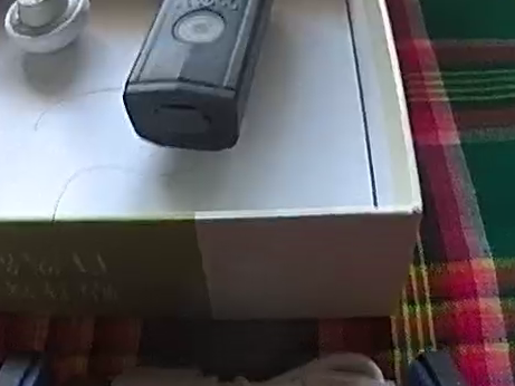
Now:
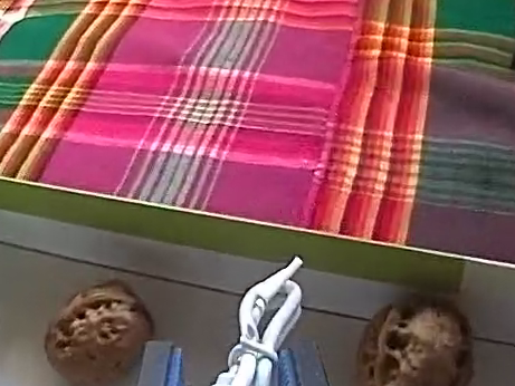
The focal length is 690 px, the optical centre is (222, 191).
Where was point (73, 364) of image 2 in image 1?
out of view
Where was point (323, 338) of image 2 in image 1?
out of view
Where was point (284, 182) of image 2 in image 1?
out of view
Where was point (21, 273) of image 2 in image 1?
out of view
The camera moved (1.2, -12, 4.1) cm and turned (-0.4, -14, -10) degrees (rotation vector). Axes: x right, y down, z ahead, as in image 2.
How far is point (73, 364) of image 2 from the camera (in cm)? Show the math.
Match in image 1: out of view, so can't triangulate
Estimated depth ≈ 17.1 cm
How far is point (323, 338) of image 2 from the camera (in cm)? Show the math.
Match in image 1: out of view, so can't triangulate
Estimated depth ≈ 18.3 cm
